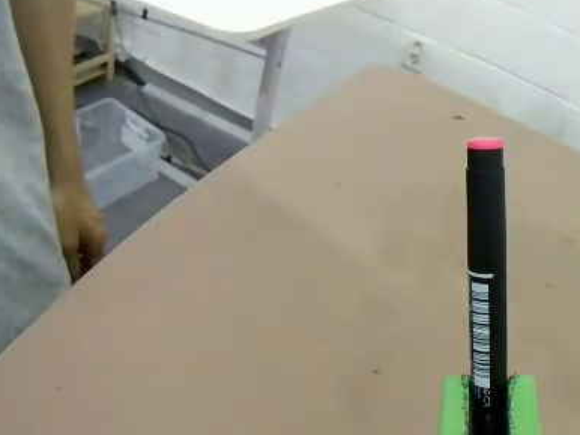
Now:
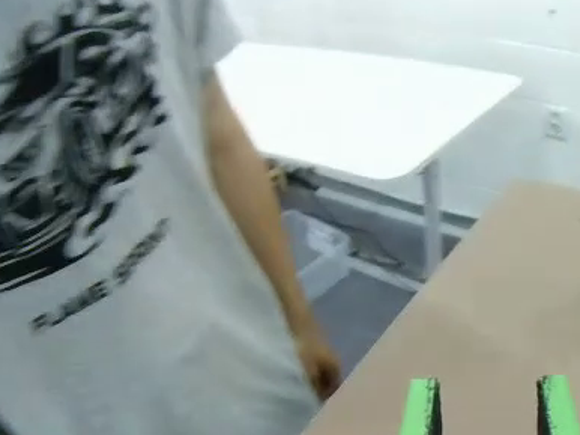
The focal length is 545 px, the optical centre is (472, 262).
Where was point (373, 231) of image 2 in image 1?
[193, 138]
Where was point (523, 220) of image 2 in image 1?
[383, 104]
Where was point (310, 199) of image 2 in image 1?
[134, 93]
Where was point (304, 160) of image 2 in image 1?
[136, 0]
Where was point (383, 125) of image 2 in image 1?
out of view
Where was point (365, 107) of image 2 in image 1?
out of view
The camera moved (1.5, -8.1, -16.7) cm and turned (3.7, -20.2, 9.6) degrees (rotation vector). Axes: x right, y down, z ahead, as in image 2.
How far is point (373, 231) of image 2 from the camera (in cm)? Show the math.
Same point in image 1: (193, 138)
Lens distortion: too large to triangulate
Estimated depth ≈ 224.1 cm
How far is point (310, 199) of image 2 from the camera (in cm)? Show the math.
Same point in image 1: (134, 93)
Lens distortion: too large to triangulate
Estimated depth ≈ 245.8 cm
